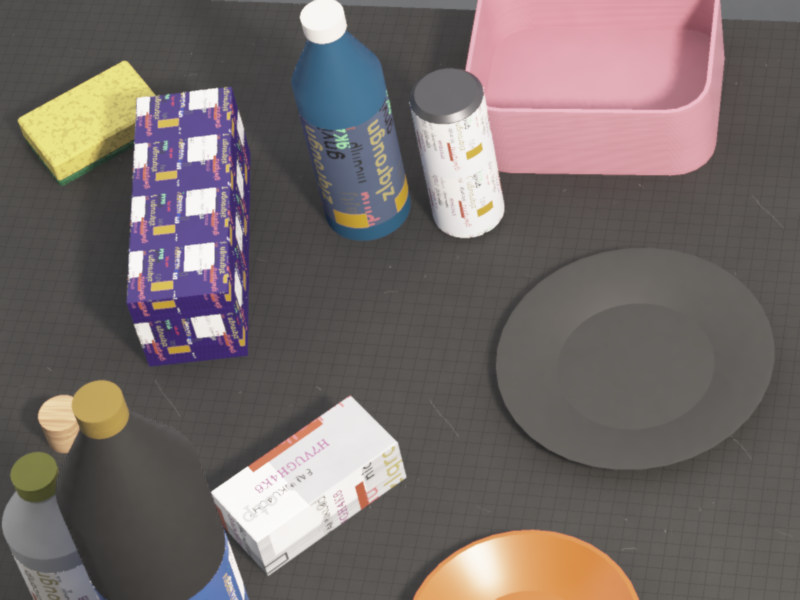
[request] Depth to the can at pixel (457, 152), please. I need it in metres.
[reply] 1.91
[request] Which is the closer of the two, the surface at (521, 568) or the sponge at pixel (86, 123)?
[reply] surface at (521, 568)
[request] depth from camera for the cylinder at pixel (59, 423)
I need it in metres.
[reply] 1.90
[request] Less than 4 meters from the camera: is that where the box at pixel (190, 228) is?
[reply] yes
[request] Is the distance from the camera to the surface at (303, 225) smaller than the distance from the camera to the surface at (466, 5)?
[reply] yes
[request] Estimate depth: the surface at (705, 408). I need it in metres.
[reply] 1.85
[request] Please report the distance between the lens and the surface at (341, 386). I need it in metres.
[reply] 1.92
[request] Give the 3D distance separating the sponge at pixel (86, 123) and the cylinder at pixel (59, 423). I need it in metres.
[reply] 0.29
